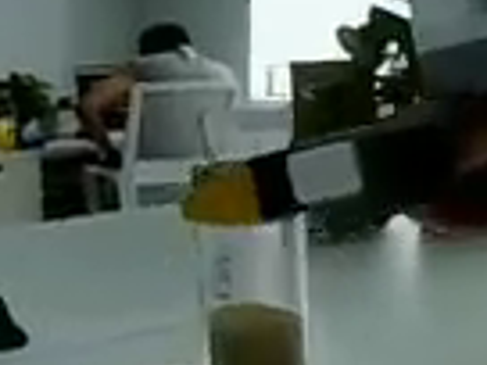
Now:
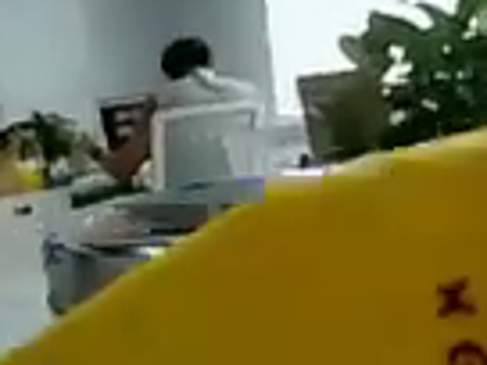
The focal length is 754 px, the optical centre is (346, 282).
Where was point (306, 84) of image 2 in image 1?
[300, 69]
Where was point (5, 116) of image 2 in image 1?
out of view
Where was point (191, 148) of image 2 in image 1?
[169, 122]
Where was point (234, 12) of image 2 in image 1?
out of view
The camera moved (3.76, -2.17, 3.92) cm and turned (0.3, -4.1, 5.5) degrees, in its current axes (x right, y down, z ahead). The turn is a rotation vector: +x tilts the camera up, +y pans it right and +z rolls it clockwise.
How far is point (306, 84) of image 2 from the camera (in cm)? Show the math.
Same point in image 1: (300, 69)
Lens distortion: too large to triangulate
Depth by eye ≈ 119.6 cm
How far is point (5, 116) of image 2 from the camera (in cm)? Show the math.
Same point in image 1: out of view, so can't triangulate
Depth by eye ≈ 450.7 cm
